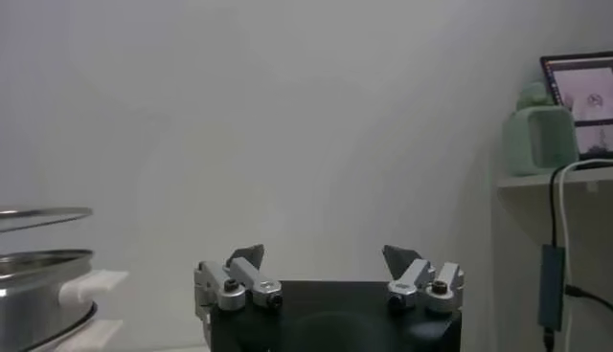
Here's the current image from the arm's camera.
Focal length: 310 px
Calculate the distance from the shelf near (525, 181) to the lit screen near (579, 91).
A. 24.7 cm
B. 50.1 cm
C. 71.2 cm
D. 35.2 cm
A.
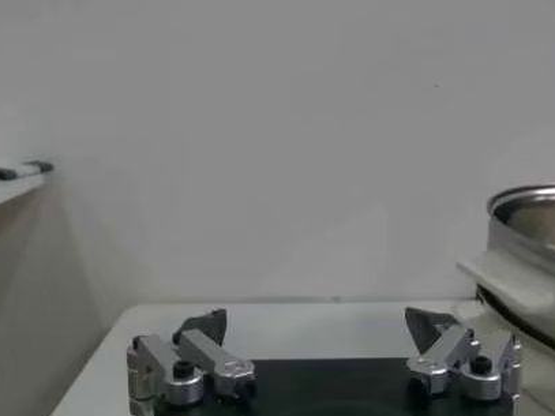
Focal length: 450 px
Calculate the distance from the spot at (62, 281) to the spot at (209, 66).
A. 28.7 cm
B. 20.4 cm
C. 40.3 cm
C.
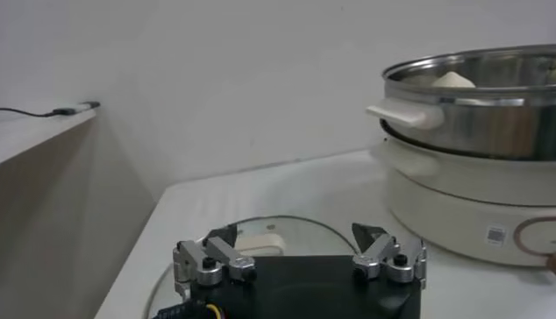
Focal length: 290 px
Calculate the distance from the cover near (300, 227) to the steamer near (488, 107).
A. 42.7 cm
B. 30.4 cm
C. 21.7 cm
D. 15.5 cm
B.
